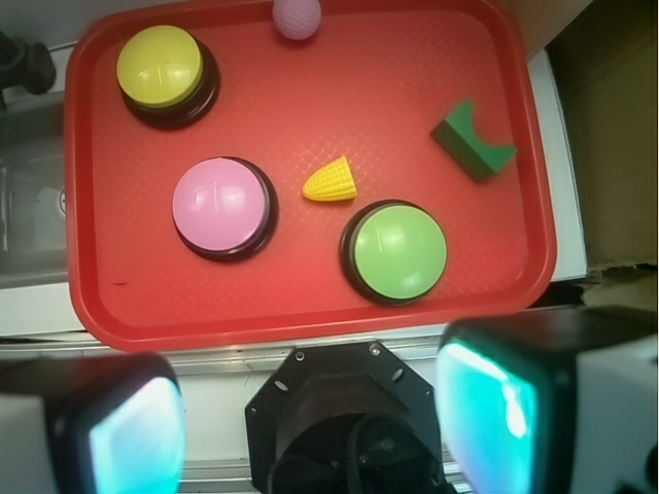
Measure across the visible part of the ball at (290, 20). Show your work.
True span ≈ 4.0 cm
Endpoints: (274, 20), (320, 20)
Span in pixels = 320 − 274 = 46 px
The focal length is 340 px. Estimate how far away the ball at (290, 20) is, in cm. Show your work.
Depth = focal length × true span / span in pixels = 340 × 4.0 / 46 = 29.6 cm
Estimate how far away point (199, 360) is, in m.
0.282
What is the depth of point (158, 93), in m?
0.272
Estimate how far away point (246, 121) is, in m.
0.297
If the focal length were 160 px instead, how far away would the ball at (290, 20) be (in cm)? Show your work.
Depth = focal length × true span / span in pixels = 160 × 4.0 / 46 = 13.9 cm
